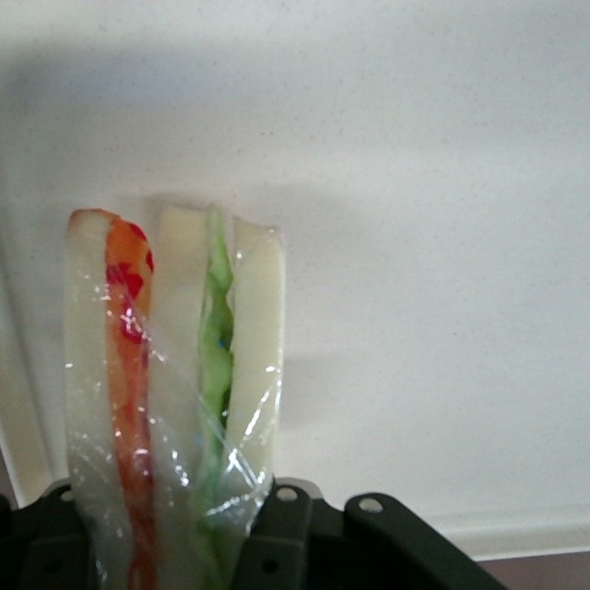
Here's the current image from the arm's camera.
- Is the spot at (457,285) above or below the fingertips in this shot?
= above
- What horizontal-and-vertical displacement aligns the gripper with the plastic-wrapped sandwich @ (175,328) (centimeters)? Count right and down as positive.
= (0.0, -5.5)
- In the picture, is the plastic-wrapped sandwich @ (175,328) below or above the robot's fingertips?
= above
